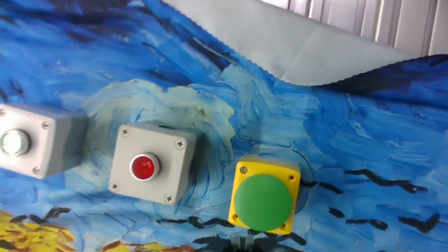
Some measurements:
The scene depth at the small green button is 386 mm.
Edge to edge, the small green button spans 57 mm.
